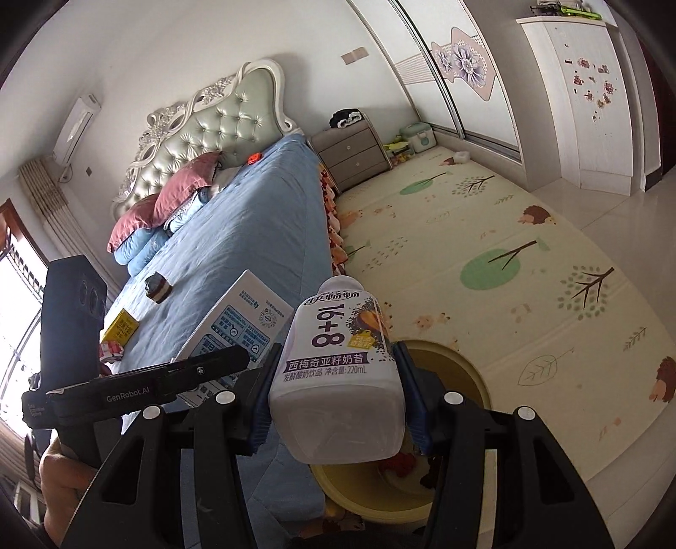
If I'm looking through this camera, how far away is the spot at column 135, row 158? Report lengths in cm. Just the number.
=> 162.3
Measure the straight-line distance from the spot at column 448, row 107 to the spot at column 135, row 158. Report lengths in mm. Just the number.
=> 2519
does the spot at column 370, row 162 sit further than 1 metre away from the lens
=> yes
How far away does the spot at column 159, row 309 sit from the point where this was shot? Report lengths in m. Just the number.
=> 0.409
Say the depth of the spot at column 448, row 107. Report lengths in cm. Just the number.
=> 113.9
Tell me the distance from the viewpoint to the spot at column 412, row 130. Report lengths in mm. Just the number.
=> 1619
